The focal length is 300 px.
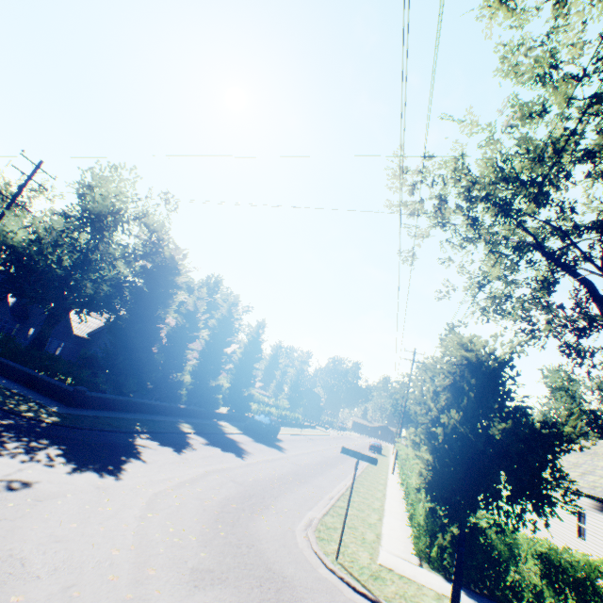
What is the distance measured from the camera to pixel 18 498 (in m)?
5.88

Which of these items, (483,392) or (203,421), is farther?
(203,421)

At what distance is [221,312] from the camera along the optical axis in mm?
27703

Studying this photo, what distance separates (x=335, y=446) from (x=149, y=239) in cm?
3139

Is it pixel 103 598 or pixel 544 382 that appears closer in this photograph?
pixel 103 598

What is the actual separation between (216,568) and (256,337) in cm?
2695

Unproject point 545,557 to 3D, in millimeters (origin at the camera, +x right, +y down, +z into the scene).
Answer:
(6412, 6734, 7938)

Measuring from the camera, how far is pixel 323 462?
22.2 m

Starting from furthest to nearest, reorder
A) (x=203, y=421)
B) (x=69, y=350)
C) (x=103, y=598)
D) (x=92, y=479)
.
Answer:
1. (x=69, y=350)
2. (x=203, y=421)
3. (x=92, y=479)
4. (x=103, y=598)

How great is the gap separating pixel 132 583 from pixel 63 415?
10496 mm

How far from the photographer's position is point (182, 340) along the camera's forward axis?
21.8 m

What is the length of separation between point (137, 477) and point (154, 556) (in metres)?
3.89

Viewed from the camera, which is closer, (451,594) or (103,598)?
(103,598)

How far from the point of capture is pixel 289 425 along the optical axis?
44.1 metres

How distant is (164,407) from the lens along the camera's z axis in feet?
65.0

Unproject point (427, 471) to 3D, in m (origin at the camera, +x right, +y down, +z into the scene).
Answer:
(3.13, 4.23, 7.50)

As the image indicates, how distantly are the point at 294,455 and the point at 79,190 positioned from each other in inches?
937

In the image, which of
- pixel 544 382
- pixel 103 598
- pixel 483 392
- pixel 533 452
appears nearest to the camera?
pixel 103 598

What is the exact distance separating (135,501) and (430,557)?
30.6 ft

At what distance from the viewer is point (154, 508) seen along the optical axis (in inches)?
283

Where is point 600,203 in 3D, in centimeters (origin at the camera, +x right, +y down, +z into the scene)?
(1367, -450, 1378)

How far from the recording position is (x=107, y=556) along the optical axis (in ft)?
16.6

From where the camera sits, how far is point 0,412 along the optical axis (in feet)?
34.4
